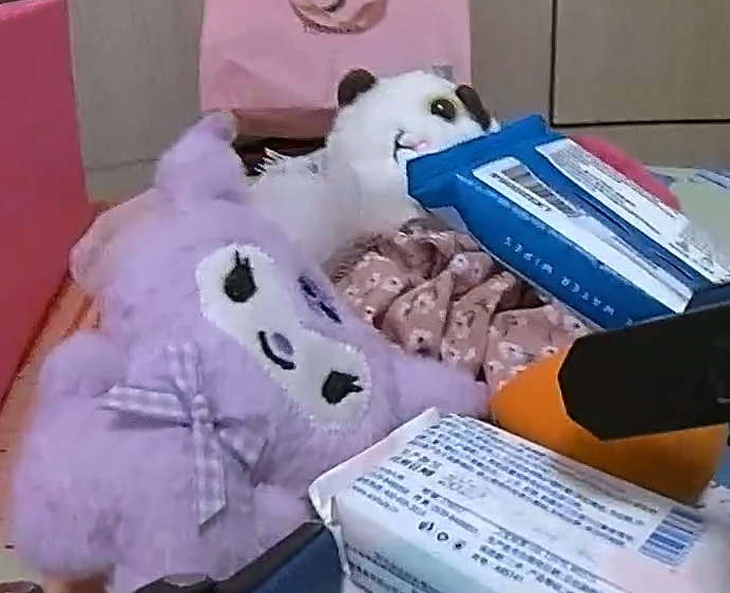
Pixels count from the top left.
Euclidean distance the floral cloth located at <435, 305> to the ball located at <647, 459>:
7.3 cm.
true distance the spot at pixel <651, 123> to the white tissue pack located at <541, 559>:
110.0 cm.
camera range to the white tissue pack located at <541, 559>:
13.4 cm.
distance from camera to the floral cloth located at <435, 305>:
20.6 cm.
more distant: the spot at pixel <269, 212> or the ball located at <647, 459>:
The spot at pixel <269, 212>.
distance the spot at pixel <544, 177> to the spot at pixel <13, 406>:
18.2 cm.
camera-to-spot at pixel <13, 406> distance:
23.3 cm.
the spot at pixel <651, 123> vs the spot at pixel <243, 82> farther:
The spot at pixel <651, 123>.
